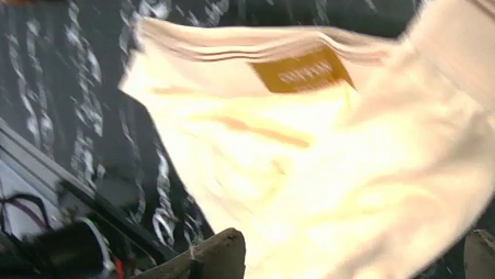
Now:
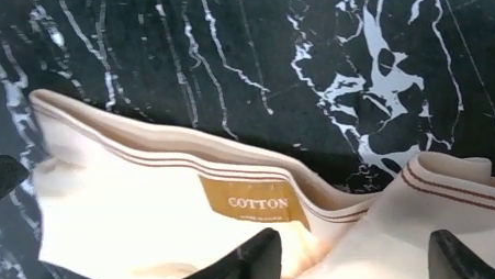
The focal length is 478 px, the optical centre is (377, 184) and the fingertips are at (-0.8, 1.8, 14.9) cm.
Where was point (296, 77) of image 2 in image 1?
out of view
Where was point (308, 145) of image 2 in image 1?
[380, 6]
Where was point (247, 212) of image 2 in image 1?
[299, 84]
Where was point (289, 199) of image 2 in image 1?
[329, 60]
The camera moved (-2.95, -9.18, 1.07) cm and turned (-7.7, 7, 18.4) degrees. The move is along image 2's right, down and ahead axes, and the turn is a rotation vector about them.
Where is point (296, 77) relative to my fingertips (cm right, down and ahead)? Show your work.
Match in image 1: out of view, so can't triangulate
Depth ≈ 18.5 cm
Right of the camera = (x − centre x) × depth ÷ focal length = (296 − 377) × 18.5 ÷ 478 = -3.1 cm
Down from the camera = (y − centre y) × depth ÷ focal length = (77 − 184) × 18.5 ÷ 478 = -4.1 cm
From the fingertips = (right, down, depth) − fingertips = (-3.1, -4.1, 18.5) − (-0.8, 1.8, 14.9) = (-2.3, -5.9, 3.6) cm
Is that point where the fingertips would close? no
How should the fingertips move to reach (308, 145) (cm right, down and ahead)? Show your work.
Match in image 1: (380, 6)
Lens distortion: small
Without the rotation = (380, 6) rotated by (7.7, -7, -18.4) degrees = (249, -55)
Parallax in y = -55 − 145 = -200 px
Pixels from centre = -55 − 184 = -239 px
Depth = (focal length × move down − pixels from centre × move ahead) ÷ parallax = (478 × (-9.18) − (-239) × 1.07) ÷ (-200) = (-4388.04 − (-255.73)) ÷ (-200) = -4132.31 ÷ (-200) = 20.7 cm
Right of the camera = (x − centre x) × depth ÷ focal length = (308 − 377) × 20.7 ÷ 478 = -3.0 cm
Down from the camera = (y − centre y) × depth ÷ focal length = (145 − 184) × 20.7 ÷ 478 = -1.7 cm
From the fingertips = (right, down, depth) − fingertips = (-3.0, -1.7, 20.7) − (-0.8, 1.8, 14.9) = (-2.2, -3.5, 5.8) cm
Is that point where the fingertips would close? no
